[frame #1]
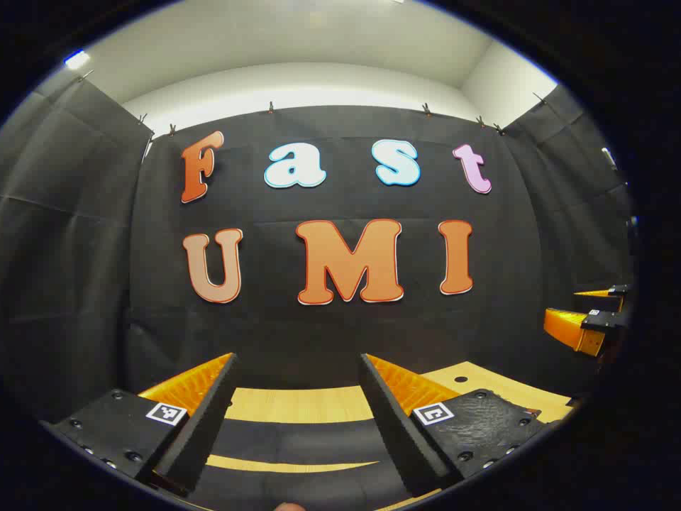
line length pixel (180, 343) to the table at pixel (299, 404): 54.0 cm
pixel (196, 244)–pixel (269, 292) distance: 33.6 cm
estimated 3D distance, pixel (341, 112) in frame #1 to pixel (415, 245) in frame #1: 66.5 cm
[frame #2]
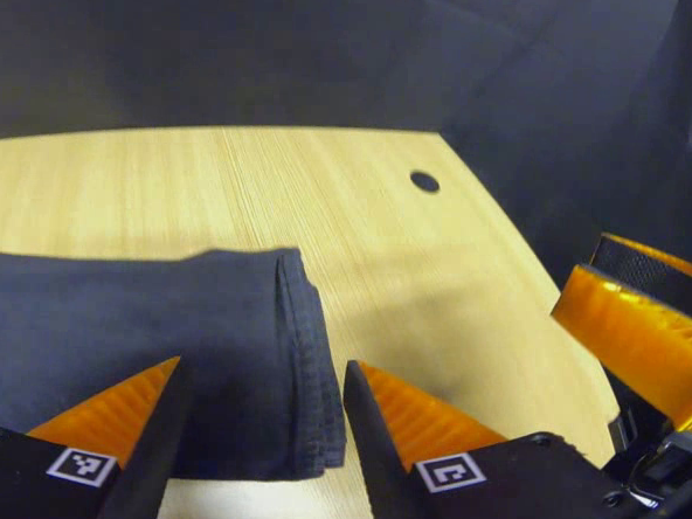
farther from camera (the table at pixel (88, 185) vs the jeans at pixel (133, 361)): The table
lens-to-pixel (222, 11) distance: 32.7 cm
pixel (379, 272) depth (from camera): 43.3 cm
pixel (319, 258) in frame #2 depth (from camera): 41.6 cm
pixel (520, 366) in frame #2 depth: 41.3 cm
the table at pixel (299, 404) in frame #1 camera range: 61.7 cm
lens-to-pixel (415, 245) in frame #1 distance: 75.1 cm
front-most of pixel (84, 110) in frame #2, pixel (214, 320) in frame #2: Pixel (214, 320) in frame #2
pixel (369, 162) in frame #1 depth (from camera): 75.9 cm
